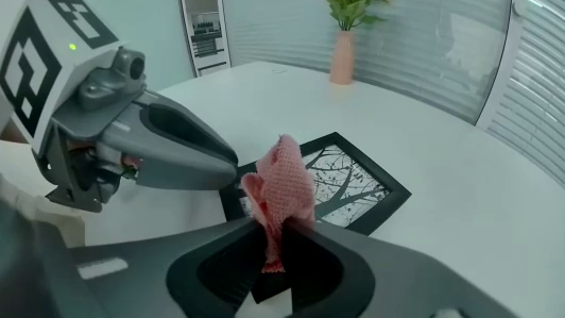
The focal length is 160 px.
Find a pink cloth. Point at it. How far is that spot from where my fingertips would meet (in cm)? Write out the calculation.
Where the fingertips would meet: pixel (264, 213), depth ≈ 10.7 cm
Pink cloth: pixel (283, 183), depth ≈ 10.0 cm
Ahead = object depth − fingertip depth = 10.0 − 10.7 = -0.7 cm
Right of the fingertips ≈ 1.3 cm
Down from the fingertips ≈ -2.4 cm
Distance = √(ahead² + right² + down²) = √((-0.7)² + 1.3² + (-2.4)²) = 2.8 cm
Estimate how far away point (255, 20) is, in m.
0.59
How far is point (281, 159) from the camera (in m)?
0.11
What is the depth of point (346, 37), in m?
0.30
